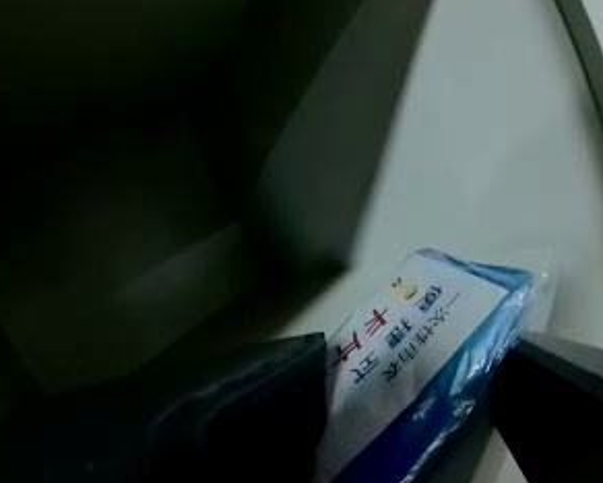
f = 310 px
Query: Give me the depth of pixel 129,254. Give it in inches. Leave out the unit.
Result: 13.7
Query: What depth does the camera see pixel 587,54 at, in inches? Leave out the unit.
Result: 3.0
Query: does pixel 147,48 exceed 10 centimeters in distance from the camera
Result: yes
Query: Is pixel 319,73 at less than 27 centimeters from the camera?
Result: yes
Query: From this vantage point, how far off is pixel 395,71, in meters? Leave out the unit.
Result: 0.160
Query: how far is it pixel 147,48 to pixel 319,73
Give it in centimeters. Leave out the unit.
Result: 15.0
